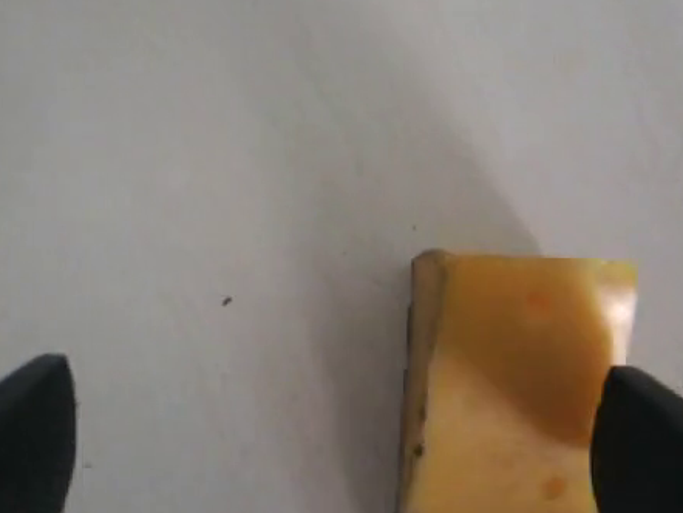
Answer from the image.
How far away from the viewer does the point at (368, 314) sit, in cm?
Approximately 16.5 cm.
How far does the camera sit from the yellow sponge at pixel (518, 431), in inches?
Approximately 5.0 in.
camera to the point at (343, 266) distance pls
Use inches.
Approximately 6.7 in.
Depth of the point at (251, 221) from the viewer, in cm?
Approximately 17.3 cm.
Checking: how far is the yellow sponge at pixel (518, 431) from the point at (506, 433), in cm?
Approximately 0.2 cm.
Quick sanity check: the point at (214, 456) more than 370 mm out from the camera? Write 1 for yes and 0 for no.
0
